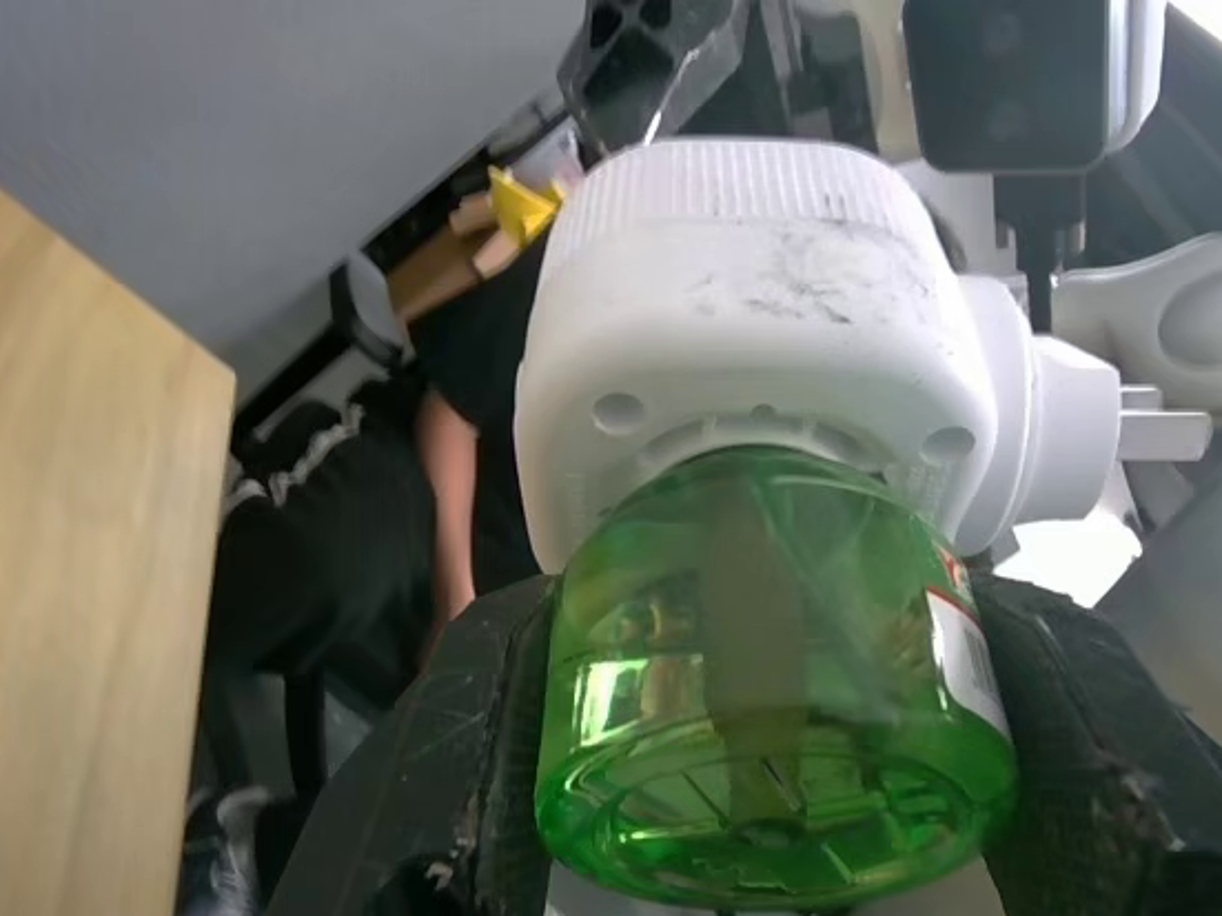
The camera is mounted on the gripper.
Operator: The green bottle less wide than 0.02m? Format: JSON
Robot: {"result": false}
